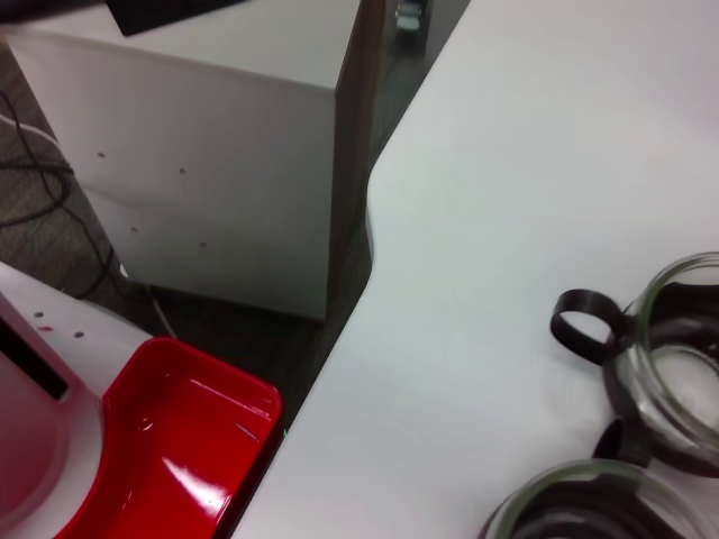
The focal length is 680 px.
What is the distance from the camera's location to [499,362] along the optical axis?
282 millimetres

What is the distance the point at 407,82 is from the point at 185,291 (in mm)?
687

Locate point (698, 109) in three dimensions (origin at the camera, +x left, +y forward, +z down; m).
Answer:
(-0.170, 0.352, -0.083)

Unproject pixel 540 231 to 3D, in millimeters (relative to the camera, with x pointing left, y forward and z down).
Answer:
(-80, 314, -18)

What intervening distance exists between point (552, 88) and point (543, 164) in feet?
0.17

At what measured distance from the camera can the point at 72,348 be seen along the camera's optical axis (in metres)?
0.83

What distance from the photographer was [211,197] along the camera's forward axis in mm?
832

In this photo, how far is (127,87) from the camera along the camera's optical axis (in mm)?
691

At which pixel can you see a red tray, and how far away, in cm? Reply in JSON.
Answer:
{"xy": [180, 438], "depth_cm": 78.6}

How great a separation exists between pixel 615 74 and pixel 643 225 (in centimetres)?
9.3

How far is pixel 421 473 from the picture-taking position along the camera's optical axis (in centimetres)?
26.0

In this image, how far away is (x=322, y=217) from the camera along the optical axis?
2.689ft

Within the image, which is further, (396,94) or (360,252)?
(396,94)

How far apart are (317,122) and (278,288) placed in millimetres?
395

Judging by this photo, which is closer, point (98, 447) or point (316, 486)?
point (316, 486)

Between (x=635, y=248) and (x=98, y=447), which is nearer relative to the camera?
(x=635, y=248)

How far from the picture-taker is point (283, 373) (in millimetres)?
1109

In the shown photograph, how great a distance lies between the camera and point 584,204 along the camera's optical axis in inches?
12.66
